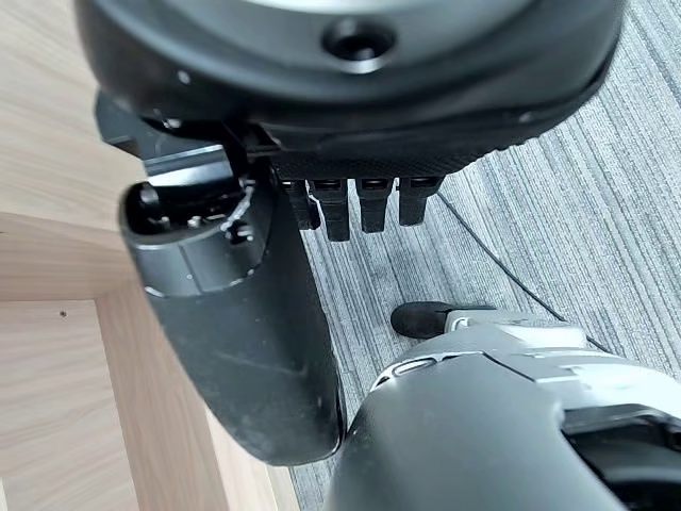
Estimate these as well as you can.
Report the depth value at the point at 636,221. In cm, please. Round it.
approx. 52 cm

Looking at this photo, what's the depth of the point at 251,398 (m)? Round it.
approx. 0.08 m

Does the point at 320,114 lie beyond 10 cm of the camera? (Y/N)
N

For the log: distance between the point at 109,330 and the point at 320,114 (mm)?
approx. 657 mm

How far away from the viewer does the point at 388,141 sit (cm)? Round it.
approx. 5 cm

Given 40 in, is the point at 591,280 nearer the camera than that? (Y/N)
Y

